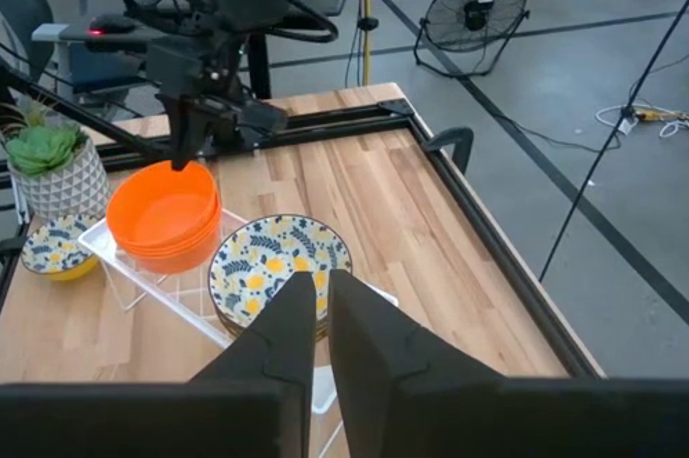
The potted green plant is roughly 127 mm across.
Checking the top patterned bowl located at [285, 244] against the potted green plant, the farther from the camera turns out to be the potted green plant.
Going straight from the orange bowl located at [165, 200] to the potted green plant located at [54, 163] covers 260 mm.
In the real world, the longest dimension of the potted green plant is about 185 mm.
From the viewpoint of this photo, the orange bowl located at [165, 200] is 528 mm away.
